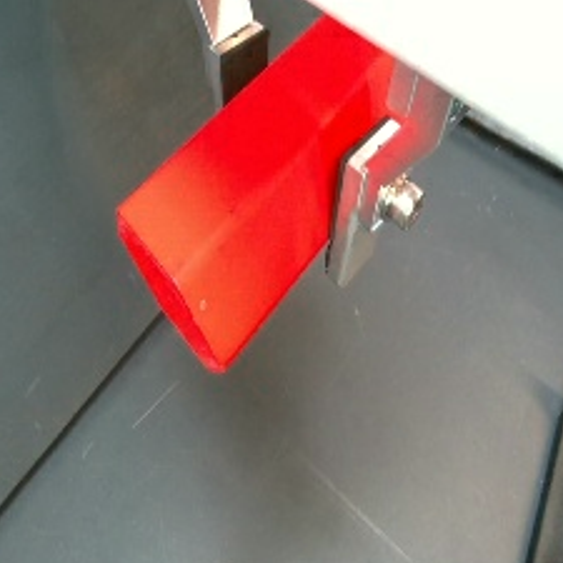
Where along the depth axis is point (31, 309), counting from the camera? 182 millimetres
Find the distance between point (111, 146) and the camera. 205 millimetres
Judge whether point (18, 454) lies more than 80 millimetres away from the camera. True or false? true
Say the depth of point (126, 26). 208 millimetres
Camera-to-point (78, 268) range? 196 millimetres
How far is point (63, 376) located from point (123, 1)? 152 millimetres
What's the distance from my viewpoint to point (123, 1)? 206 millimetres
